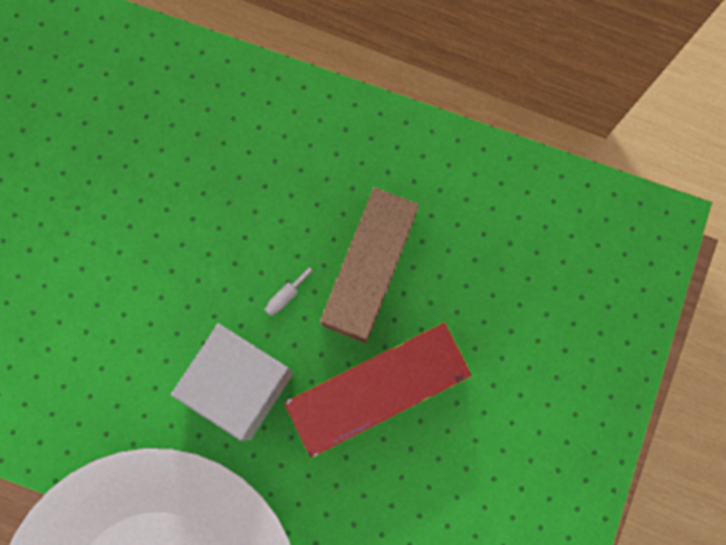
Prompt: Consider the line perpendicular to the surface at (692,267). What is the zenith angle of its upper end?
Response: Approx. 2°.

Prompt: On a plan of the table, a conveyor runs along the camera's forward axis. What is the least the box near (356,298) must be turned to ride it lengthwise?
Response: Approx. 20°.

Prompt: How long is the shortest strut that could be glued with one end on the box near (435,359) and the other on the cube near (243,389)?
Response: Approx. 1 cm.

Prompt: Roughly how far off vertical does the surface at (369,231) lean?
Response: Approx. 90°.

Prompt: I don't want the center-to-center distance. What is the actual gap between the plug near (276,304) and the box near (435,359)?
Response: Approx. 6 cm.

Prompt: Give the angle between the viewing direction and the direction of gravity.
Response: Approx. 9°.

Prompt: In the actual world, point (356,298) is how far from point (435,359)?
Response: Approx. 7 cm.

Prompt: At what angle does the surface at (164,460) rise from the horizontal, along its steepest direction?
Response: Approx. 24°.

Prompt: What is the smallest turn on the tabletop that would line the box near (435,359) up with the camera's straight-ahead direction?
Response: Approx. 63°.

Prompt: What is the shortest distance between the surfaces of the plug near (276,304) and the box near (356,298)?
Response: Approx. 2 cm.

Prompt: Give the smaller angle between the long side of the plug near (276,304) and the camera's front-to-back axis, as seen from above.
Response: Approx. 43°.

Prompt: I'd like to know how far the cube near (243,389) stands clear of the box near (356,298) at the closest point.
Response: Approx. 4 cm.

